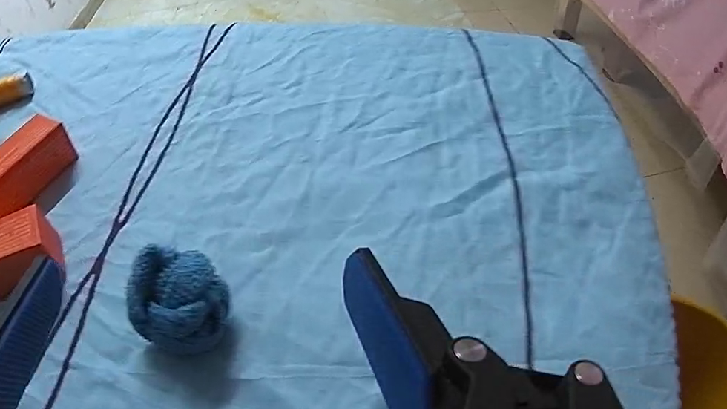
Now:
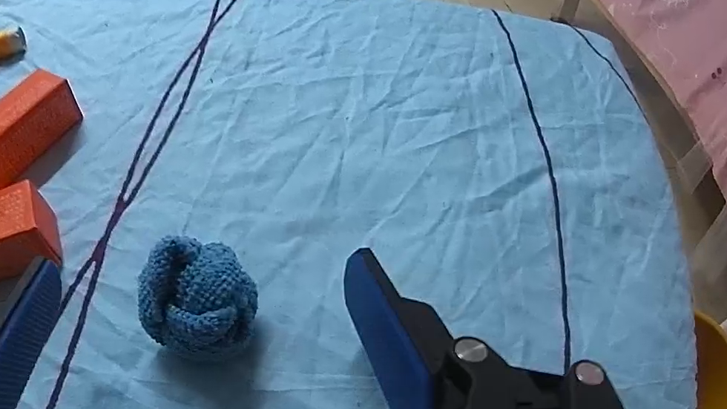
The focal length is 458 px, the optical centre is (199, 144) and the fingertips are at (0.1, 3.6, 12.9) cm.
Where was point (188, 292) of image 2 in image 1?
[165, 290]
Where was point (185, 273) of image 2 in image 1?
[162, 274]
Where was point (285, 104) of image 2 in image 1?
[263, 131]
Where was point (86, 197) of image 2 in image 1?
[86, 219]
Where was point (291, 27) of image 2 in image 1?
[271, 61]
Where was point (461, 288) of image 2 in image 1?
[422, 284]
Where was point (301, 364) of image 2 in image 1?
[270, 355]
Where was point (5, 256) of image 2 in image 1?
[15, 271]
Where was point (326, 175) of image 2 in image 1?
[297, 192]
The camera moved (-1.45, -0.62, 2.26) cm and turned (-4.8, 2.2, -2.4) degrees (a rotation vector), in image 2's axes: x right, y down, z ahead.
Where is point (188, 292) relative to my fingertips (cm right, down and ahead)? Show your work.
Same point in image 1: (165, 290)
Lens distortion: small
Corrected for the turn = (165, 290) rotated by (4.8, -2.2, 2.4) degrees = (143, 247)
Shift in x = 143 − 188 = -45 px
Pixels from centre = 143 − 199 = -56 px
Depth = (focal length × move right − pixels from centre × move ahead) / shift = (458 × (-1.45) − (-56) × 2.26) / (-45) = (-664.1 − (-126.56)) / (-45) = -537.54 / (-45) = 11.9 cm
Right of the camera ≈ -0.3 cm
Down from the camera ≈ 4.0 cm
From the fingertips = (right, down, depth) − fingertips = (-0.3, 4.0, 11.9) − (0.1, 3.6, 12.9) = (-0.4, 0.4, -1.0) cm
Would closing now pinch that exact spot? yes
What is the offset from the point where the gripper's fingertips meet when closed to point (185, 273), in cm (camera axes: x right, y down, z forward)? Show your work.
Same point in image 1: (162, 274)
Lens distortion: small
Corrected for the turn = (162, 274) rotated by (4.8, -2.2, 2.4) degrees = (141, 232)
Shift in x = 141 − 185 = -44 px
Pixels from centre = 141 − 199 = -58 px
Depth = (focal length × move right − pixels from centre × move ahead) / shift = (458 × (-1.45) − (-58) × 2.26) / (-44) = (-664.1 − (-131.08)) / (-44) = -533.02 / (-44) = 12.1 cm
Right of the camera = (x − centre x) × depth / focal length = (185 − 199) × 12.1 / 458 = -0.4 cm
Down from the camera = (y − centre y) × depth / focal length = (273 − 144) × 12.1 / 458 = 3.4 cm
From the fingertips = (right, down, depth) − fingertips = (-0.4, 3.4, 12.1) − (0.1, 3.6, 12.9) = (-0.5, -0.2, -0.8) cm
Would closing now pinch that exact spot? yes
